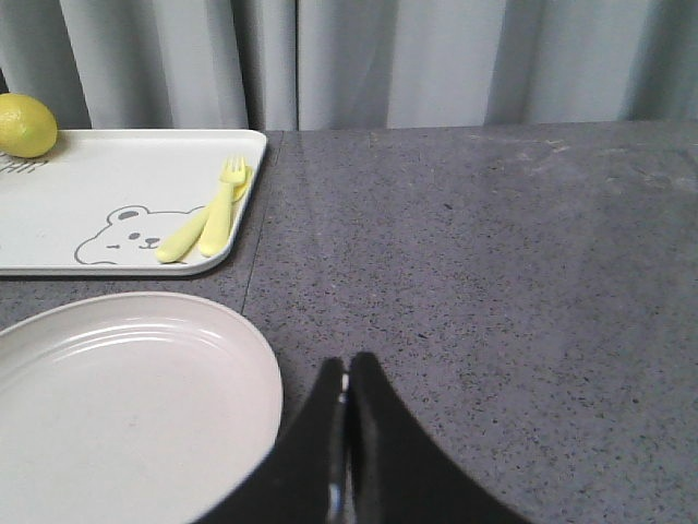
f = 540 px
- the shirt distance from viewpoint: No shirt in this image.
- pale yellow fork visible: 1.
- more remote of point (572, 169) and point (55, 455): Point (572, 169).
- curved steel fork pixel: Can't see any curved steel fork.
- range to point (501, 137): 24 in.
